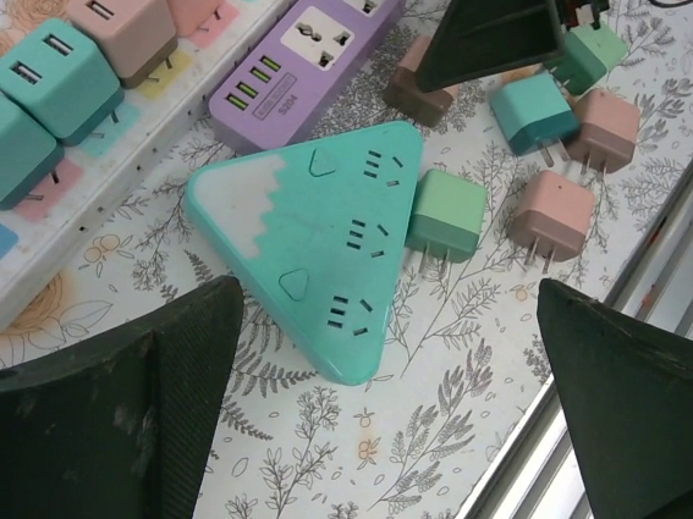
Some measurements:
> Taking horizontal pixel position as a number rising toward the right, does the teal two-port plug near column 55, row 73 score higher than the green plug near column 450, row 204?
No.
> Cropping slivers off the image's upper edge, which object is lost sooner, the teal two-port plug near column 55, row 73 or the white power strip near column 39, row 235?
The teal two-port plug.
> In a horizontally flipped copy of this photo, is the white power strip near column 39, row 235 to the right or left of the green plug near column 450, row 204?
Right.
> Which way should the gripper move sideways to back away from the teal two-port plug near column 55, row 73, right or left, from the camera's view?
Right.
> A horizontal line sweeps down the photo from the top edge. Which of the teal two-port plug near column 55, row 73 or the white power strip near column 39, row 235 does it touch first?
The teal two-port plug.
